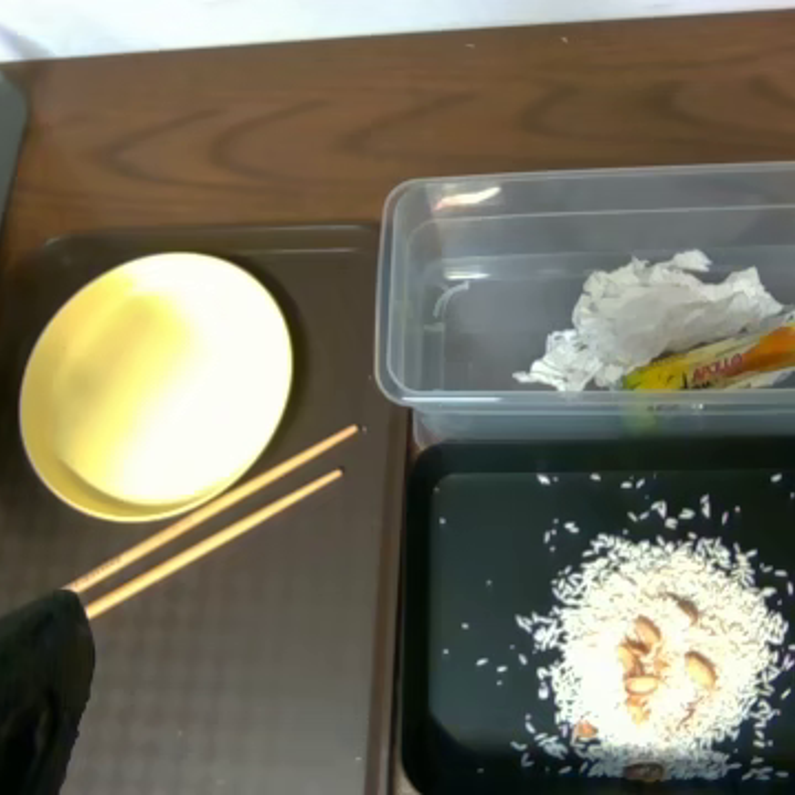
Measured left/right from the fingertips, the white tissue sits 0.129 meters to the right.
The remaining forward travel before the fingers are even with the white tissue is 0.351 meters.
